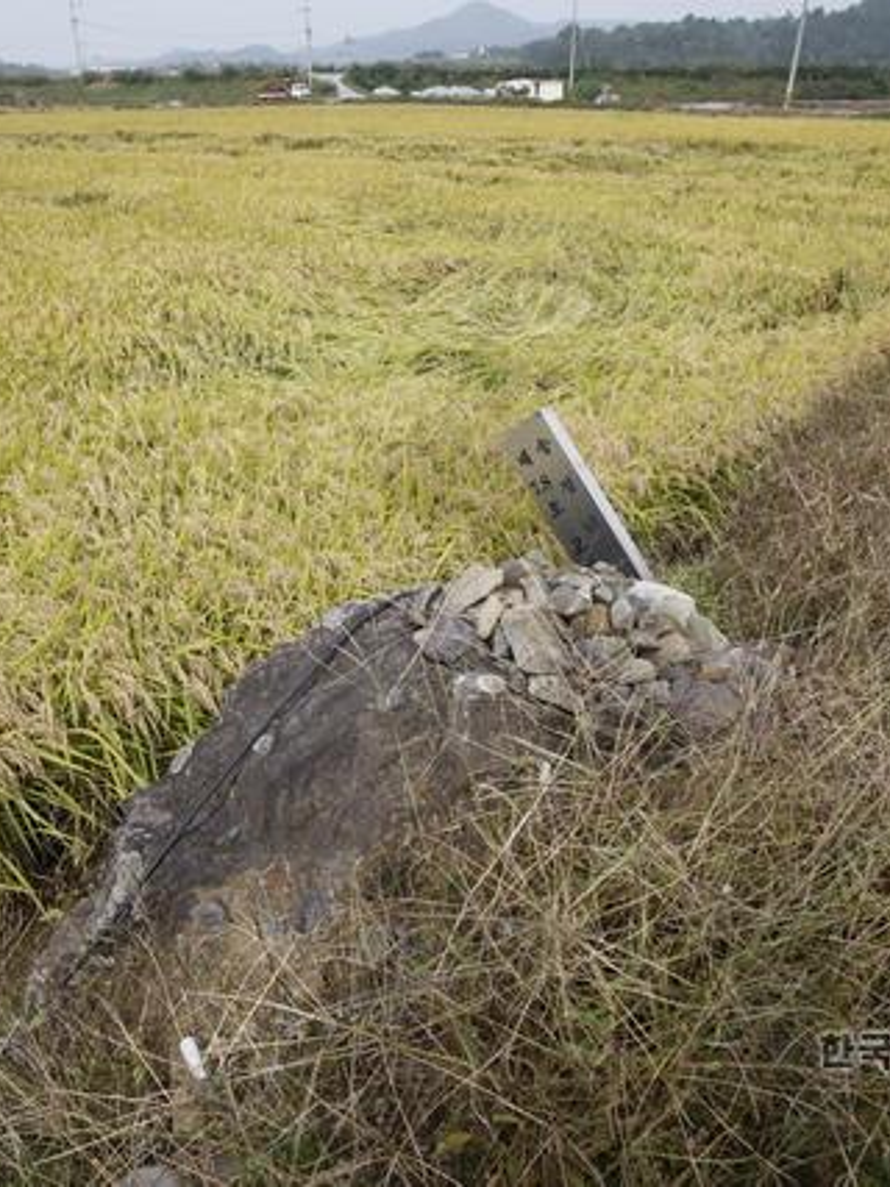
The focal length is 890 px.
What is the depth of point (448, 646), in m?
1.900
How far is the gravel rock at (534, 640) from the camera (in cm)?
188.9
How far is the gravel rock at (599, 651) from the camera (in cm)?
190.0
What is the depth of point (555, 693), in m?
1.825
